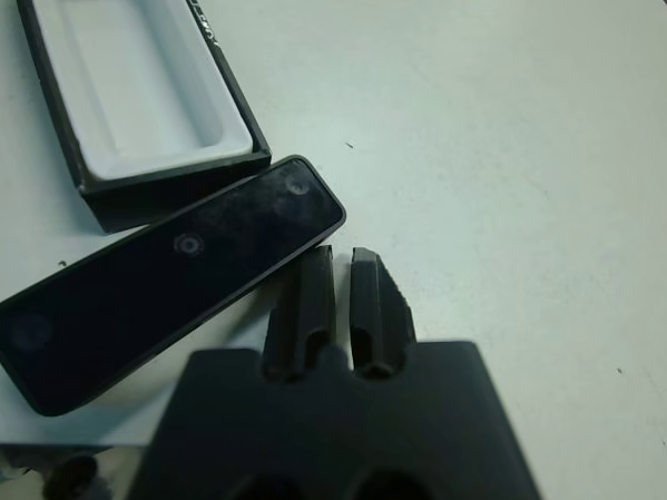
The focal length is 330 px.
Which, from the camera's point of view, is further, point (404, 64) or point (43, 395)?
point (404, 64)

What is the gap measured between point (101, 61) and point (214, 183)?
0.195ft

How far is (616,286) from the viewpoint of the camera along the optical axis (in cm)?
15.5

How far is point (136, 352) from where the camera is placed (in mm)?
73

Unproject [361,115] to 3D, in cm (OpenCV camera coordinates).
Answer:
(1.2, -5.6, 14.2)

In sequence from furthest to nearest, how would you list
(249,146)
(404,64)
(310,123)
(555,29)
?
(555,29), (404,64), (310,123), (249,146)

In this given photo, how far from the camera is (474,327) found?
4.83 inches

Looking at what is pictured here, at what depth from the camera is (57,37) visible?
0.088 metres

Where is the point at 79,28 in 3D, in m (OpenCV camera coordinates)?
(-0.082, -0.072, 0.110)

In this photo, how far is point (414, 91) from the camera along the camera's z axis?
0.517 feet

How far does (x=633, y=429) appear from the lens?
0.129m

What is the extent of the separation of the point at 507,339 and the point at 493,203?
60 millimetres

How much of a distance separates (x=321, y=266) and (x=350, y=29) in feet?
0.407

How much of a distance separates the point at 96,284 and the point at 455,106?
163mm

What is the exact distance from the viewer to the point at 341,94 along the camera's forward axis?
0.143 metres

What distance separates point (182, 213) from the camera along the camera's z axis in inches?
3.44

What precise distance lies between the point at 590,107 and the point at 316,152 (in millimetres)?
187

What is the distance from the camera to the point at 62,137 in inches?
3.21

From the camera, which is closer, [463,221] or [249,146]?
[249,146]

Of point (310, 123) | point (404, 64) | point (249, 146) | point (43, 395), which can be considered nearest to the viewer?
point (43, 395)

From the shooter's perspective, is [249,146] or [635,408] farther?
[635,408]

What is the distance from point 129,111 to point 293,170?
55mm

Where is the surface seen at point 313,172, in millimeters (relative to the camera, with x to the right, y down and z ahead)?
(-6, -24, 105)
